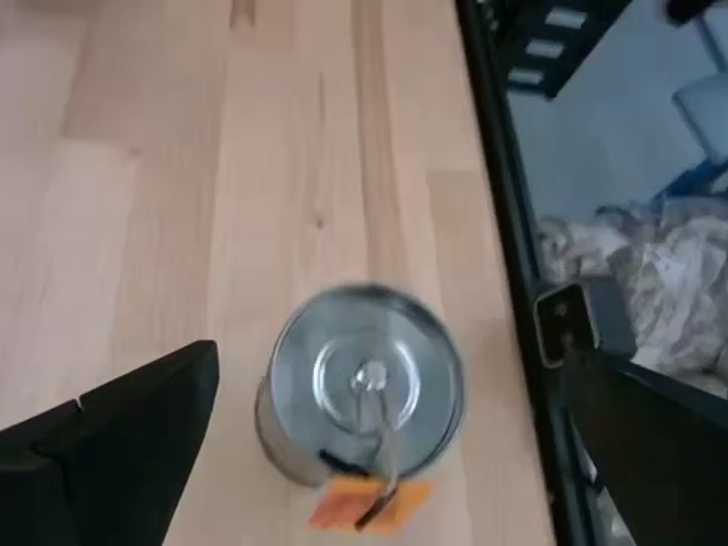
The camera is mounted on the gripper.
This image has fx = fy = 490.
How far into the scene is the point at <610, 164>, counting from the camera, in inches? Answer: I'd say 64.5 inches.
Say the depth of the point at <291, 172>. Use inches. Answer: 12.7 inches or so.
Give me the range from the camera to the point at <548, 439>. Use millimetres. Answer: Looks like 291 millimetres.
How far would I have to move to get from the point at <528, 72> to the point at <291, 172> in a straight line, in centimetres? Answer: Close to 47.6 centimetres.
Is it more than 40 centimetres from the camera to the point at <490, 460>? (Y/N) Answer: N
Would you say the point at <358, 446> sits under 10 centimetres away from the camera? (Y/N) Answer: N
